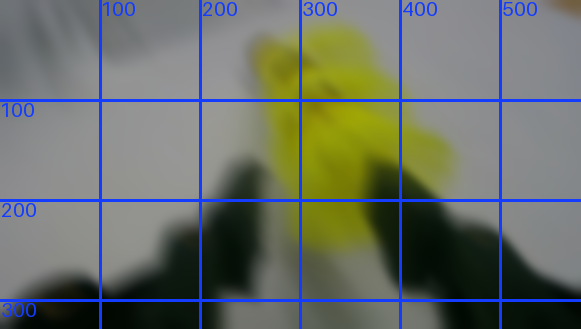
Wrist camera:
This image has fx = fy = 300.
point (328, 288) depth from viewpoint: 4.9 inches
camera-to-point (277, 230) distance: 5.4 inches
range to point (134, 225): 5.6 inches
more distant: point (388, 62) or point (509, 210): Point (388, 62)
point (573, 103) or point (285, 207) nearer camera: Point (285, 207)
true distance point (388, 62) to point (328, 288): 6.3 inches
